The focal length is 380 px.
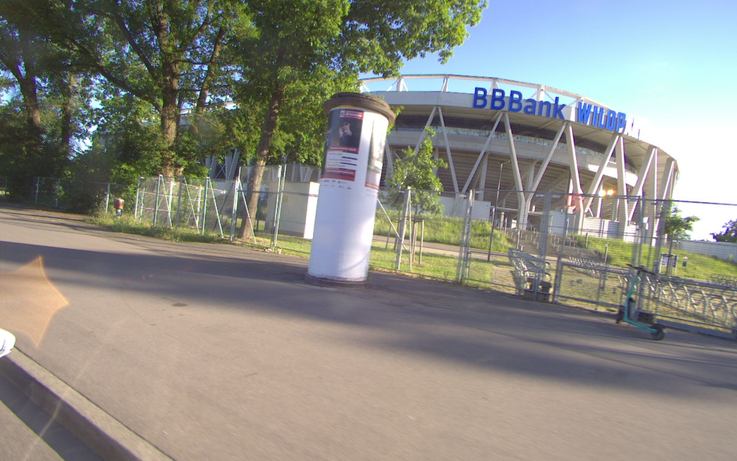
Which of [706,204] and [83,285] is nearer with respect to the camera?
[83,285]

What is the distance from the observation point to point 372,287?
8738mm

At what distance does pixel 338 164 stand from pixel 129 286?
174 inches

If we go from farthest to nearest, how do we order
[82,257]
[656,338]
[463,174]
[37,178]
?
[463,174] → [37,178] → [82,257] → [656,338]

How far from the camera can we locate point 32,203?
27200 mm

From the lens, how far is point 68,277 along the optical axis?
6478 mm

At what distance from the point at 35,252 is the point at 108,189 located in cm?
1509

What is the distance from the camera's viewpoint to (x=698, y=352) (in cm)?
627

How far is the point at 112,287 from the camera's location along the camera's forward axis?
615 centimetres

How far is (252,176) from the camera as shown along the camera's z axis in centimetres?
1770

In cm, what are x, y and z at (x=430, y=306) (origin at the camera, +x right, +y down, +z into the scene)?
(116, 122, 729)

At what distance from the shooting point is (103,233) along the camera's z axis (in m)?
14.0

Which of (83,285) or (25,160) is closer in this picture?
(83,285)

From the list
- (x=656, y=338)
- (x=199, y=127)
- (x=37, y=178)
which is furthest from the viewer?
(x=37, y=178)

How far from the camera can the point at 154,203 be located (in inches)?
928

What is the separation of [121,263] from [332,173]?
5011mm

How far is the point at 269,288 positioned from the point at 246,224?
1137 cm

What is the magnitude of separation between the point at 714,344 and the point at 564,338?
3.60 m

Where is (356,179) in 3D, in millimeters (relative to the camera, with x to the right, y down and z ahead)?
(-303, -1256, 8069)

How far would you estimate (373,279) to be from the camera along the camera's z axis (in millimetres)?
10085

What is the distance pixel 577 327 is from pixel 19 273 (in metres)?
9.85

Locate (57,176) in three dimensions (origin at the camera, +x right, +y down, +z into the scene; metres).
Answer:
(-21.52, -4.25, 26.05)
